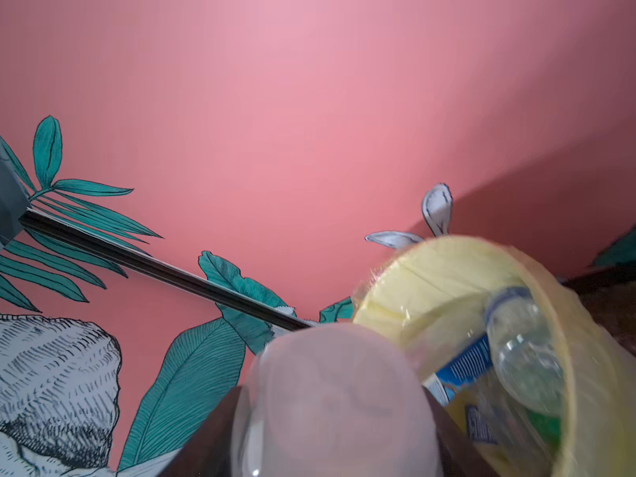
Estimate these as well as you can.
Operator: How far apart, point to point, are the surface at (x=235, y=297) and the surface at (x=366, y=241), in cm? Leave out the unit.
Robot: 46.4
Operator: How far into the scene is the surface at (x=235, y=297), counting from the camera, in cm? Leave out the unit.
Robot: 78.1
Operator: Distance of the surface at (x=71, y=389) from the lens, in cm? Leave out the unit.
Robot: 56.0
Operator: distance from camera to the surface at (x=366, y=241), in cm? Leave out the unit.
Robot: 49.2
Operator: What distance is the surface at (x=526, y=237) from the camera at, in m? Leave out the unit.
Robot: 0.396
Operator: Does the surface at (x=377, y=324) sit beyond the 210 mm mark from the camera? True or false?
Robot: true
